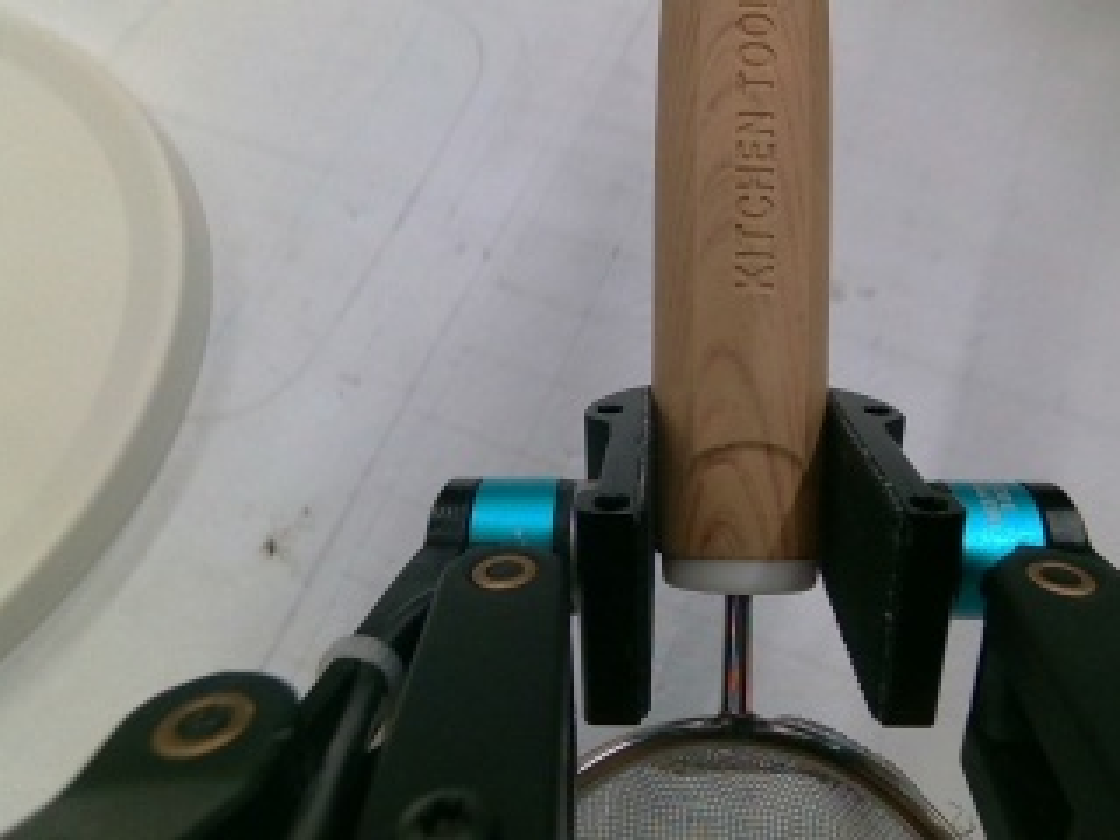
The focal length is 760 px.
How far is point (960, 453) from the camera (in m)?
0.183
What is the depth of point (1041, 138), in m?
0.223
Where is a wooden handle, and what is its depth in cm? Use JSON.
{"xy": [743, 47], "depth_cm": 9.7}
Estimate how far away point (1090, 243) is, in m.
0.210
